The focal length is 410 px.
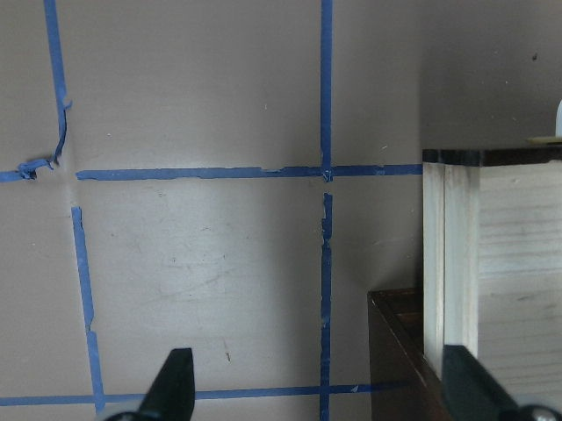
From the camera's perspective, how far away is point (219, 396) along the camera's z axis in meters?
0.440

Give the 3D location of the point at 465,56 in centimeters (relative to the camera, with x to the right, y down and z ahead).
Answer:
(16.4, -14.2, 37.9)

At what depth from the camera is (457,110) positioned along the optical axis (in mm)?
389

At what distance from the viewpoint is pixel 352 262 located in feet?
1.365

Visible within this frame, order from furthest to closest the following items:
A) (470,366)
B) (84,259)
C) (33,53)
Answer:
(84,259) > (33,53) > (470,366)

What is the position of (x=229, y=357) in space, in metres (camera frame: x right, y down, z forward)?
(-0.061, 0.155, 0.432)

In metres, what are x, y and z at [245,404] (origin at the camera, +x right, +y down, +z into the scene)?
(-0.046, 0.210, 0.443)

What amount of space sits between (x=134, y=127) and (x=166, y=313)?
0.615 feet

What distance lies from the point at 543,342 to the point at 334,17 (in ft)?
1.033

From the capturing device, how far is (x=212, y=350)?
1.410ft

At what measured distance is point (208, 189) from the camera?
0.395 m

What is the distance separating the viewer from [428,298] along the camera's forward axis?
0.294 m

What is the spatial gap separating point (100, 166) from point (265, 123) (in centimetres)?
16.1

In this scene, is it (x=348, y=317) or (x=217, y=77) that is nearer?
(x=217, y=77)

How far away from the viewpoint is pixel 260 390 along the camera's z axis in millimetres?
440

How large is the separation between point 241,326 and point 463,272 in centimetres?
25.2

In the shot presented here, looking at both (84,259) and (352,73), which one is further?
(84,259)

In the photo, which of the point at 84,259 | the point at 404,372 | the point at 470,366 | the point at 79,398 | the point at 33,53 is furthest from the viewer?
the point at 79,398

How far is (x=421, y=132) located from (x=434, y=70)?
0.057m

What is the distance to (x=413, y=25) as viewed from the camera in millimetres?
371

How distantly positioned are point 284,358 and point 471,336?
236 mm

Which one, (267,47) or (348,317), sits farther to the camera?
(348,317)

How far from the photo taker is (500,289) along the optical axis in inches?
11.53
